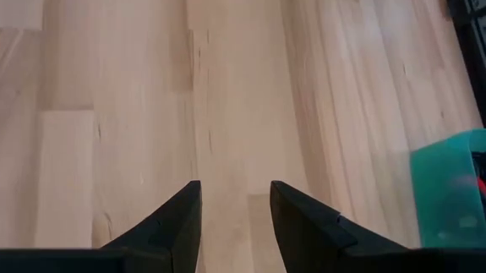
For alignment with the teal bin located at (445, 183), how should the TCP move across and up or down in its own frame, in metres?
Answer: Go 0.231 metres right and 0.084 metres down.
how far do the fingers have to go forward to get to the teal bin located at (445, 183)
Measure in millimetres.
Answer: 157 millimetres along the approach axis.
